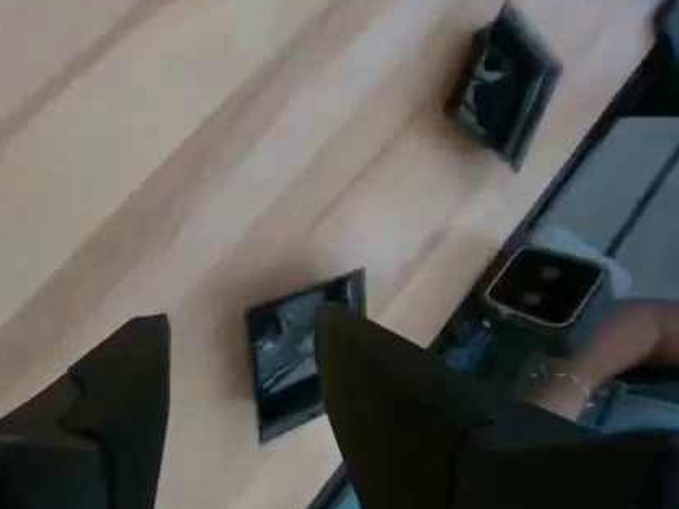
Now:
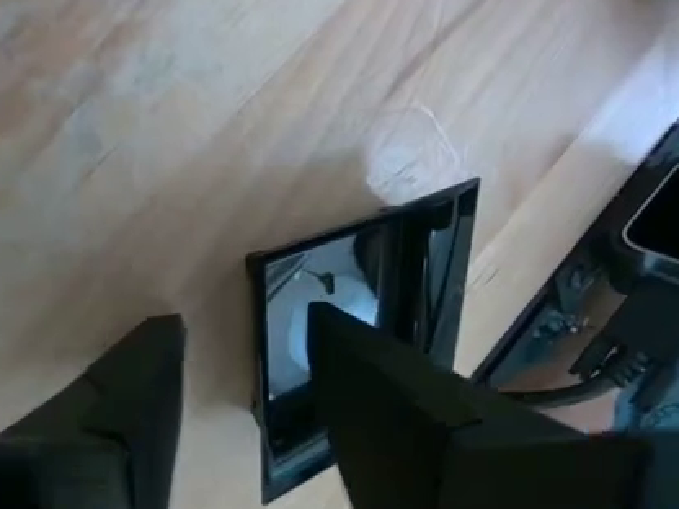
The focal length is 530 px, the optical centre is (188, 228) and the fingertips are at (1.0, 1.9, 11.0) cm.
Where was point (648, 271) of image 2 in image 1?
[503, 319]
